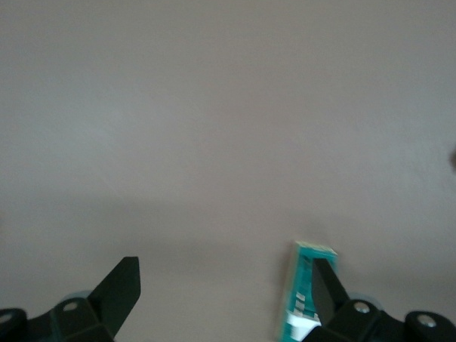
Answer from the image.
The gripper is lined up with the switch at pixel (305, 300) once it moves 0.08 metres right and 0.10 metres down.
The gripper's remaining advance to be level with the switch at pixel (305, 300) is 0.15 metres.
